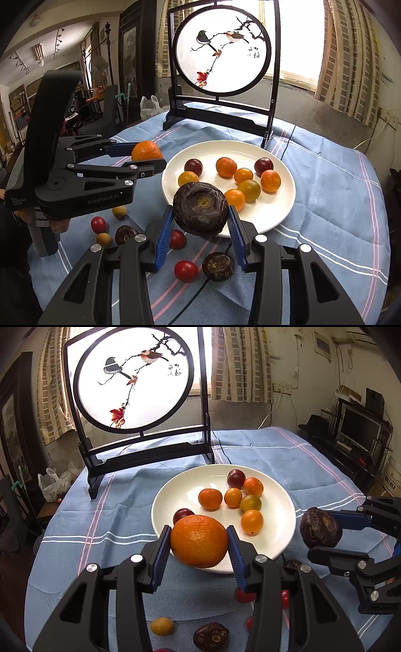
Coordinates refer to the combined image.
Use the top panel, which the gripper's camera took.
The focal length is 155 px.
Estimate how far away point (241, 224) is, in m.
0.09
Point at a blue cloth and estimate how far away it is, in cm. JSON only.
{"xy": [326, 175], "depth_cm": 31.3}
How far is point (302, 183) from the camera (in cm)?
30.1
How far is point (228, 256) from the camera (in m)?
0.18
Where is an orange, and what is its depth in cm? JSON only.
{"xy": [147, 151], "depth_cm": 17.1}
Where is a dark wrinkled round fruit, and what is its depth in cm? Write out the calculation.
Position in the image: (200, 209)
Opposite edges: (173, 200), (228, 216)
Span in pixels = sqrt((228 - 173)^2 + (216 - 200)^2) = 57 px
Actual span: about 4.3 cm
Distance from the camera = focal length * actual span / span in pixels = 155 * 4.3 / 57 = 11.7 cm
